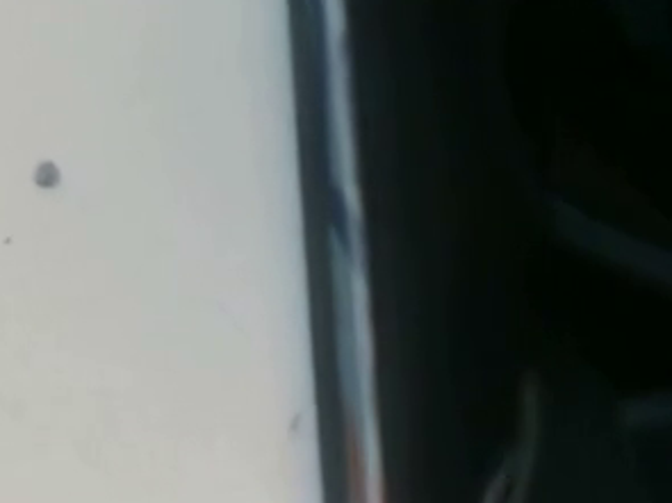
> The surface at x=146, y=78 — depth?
About 17.0 centimeters.
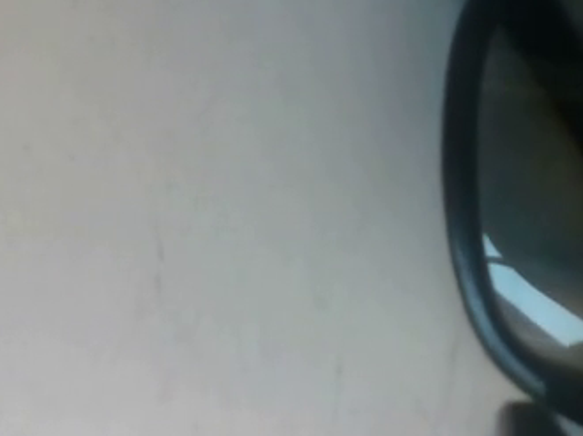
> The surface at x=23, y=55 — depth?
About 15.0 centimeters.
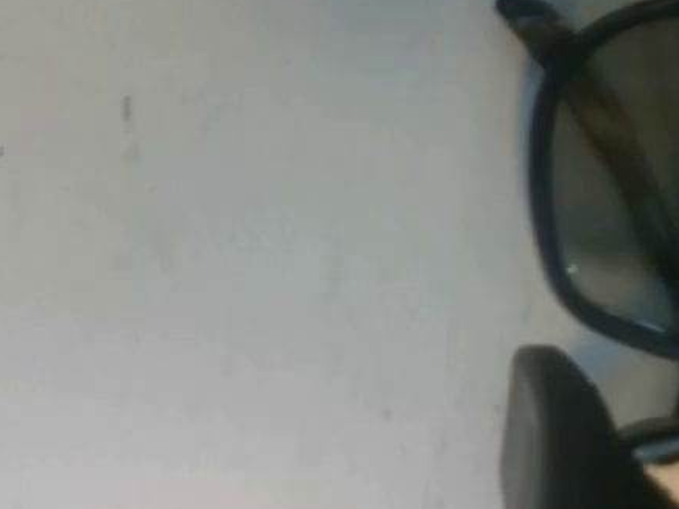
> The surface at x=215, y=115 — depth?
About 19.0 centimeters.
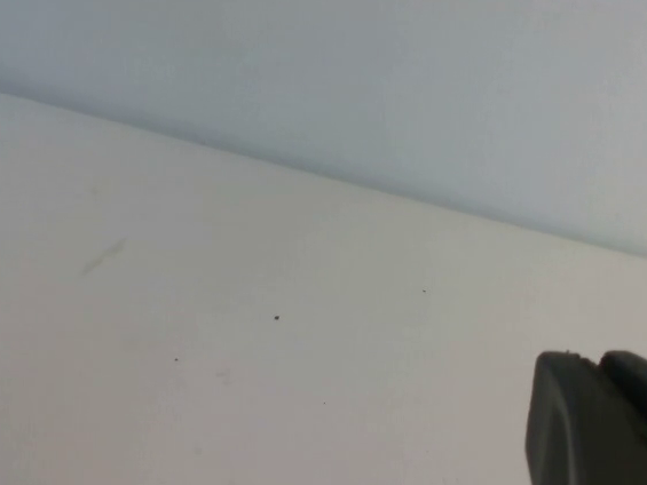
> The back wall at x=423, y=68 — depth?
About 68.3 centimeters.
